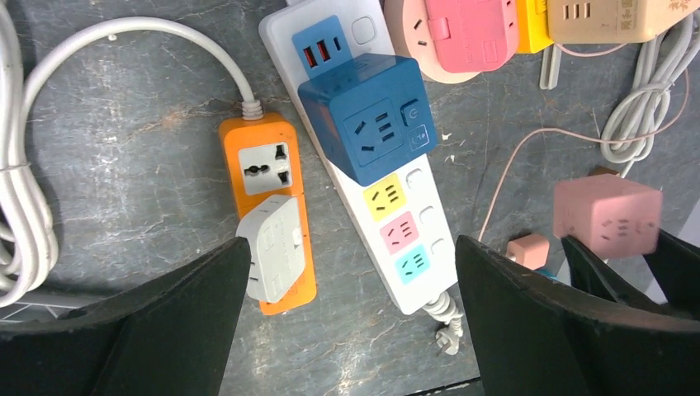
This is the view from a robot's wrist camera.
Query: Suppose the image is cut in two down the middle and only the right piece is saved. Is the pink adapter at (606,206) in the saved piece?
Result: yes
Query: Held up as a printed transparency and seen from its reverse side, which side of the pink adapter at (606,206) would the white adapter at (271,226) be on, left or right?
Result: right
